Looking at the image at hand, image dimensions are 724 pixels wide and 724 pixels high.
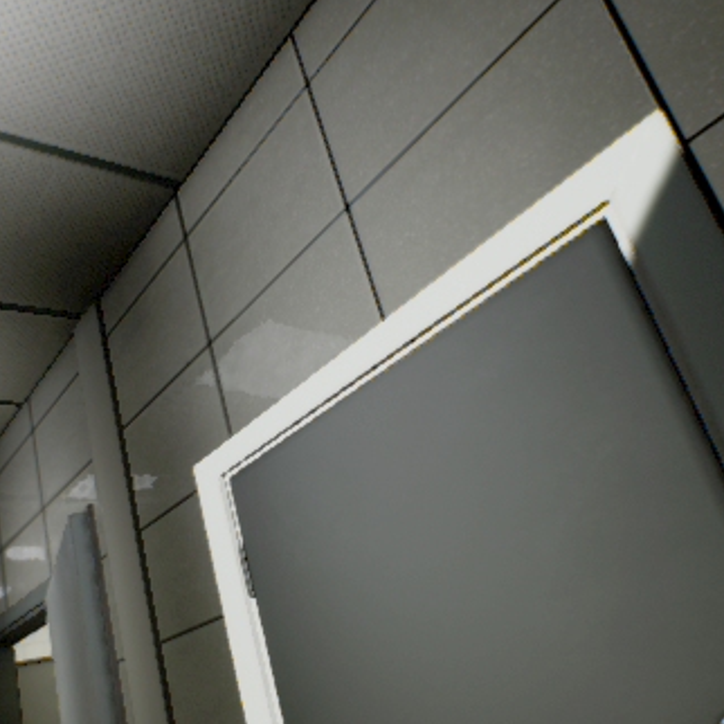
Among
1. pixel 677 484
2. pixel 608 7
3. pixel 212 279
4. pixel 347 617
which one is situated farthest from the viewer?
pixel 212 279

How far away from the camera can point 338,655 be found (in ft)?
6.71

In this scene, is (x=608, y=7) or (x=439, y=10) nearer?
(x=608, y=7)

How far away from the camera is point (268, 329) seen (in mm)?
2455

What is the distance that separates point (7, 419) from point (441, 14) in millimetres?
3482

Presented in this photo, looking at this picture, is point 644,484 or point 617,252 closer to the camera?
point 644,484

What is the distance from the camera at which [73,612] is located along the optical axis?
8.00 ft

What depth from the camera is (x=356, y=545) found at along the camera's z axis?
2.04m

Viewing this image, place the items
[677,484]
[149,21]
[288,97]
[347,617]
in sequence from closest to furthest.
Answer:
[677,484], [347,617], [149,21], [288,97]

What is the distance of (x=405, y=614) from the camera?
74.3 inches

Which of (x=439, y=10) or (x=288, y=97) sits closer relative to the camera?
(x=439, y=10)

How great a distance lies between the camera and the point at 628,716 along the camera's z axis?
1.46m

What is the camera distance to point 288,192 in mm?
2446

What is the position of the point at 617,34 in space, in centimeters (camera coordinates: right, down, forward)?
(51, -67, 169)

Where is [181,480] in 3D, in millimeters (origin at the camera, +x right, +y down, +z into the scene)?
(-734, 480, 2777)

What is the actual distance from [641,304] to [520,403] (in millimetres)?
329

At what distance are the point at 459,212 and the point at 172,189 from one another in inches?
57.8

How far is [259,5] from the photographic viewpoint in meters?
2.36

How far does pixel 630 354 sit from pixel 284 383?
3.73ft

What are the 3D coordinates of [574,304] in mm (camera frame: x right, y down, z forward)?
(444, -111, 1662)

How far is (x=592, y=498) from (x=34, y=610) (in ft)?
11.3

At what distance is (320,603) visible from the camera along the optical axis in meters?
2.12

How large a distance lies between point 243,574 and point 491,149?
1525 millimetres
